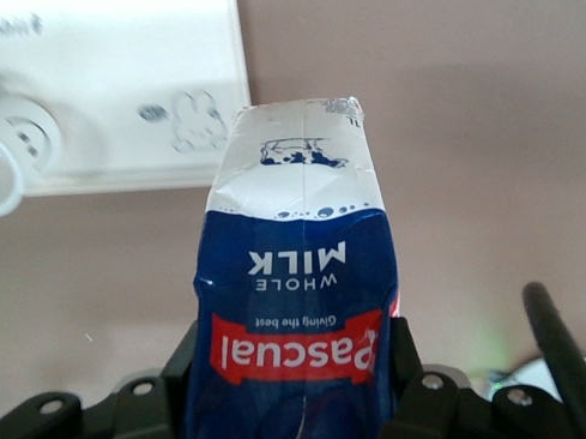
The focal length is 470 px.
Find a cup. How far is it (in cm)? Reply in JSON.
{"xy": [4, 142], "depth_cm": 39.8}
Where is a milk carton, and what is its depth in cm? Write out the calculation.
Pixel: (296, 280)
Edge pixels: (196, 273), (396, 281)
Apparent span = sqrt((396 - 196)**2 + (281 - 273)**2) = 200 px
Physical span ~ 5.6 cm
Distance from the camera = focal length * physical span / apparent span = 470 * 5.6 / 200 = 13.2 cm
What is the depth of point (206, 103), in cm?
46.6
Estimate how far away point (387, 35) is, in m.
0.440
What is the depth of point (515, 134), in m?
0.485
